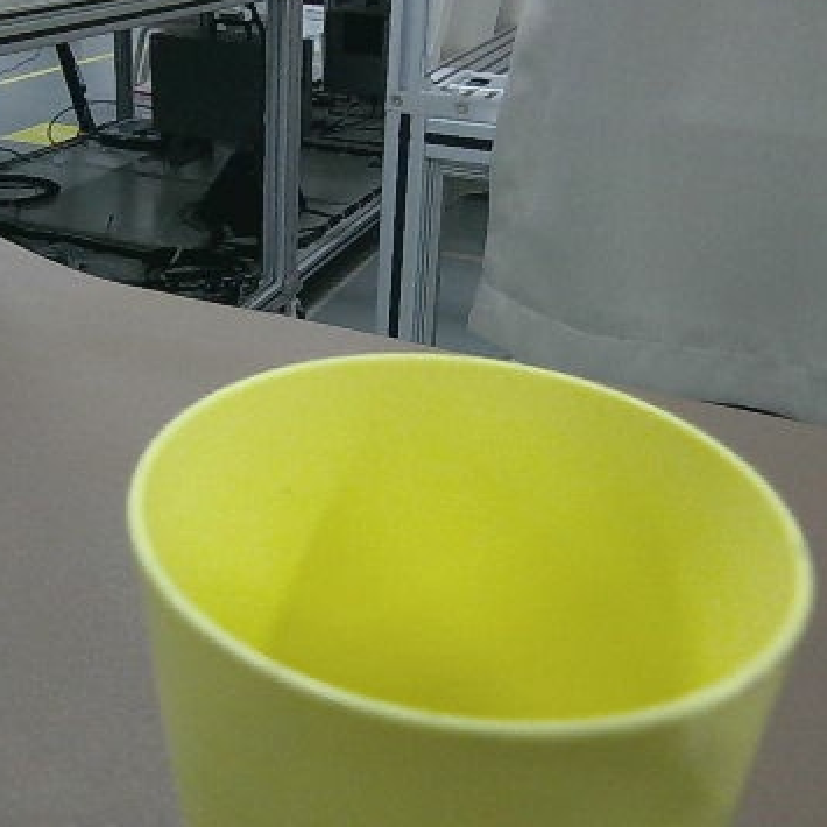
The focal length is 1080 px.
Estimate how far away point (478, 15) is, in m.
1.184
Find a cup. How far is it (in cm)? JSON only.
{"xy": [474, 644], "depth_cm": 16.9}
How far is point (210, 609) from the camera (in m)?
0.148
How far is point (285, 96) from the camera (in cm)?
223.8
